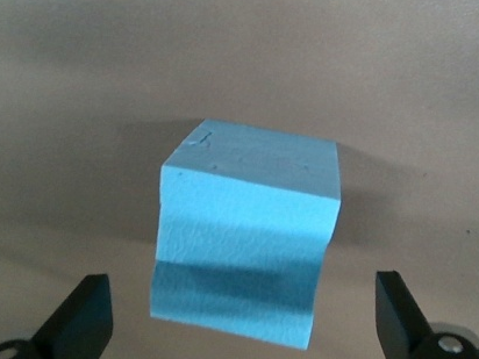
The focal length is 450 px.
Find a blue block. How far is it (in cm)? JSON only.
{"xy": [249, 193], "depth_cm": 13.7}
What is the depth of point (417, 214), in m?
0.202
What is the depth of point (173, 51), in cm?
19.3
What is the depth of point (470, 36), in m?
0.179
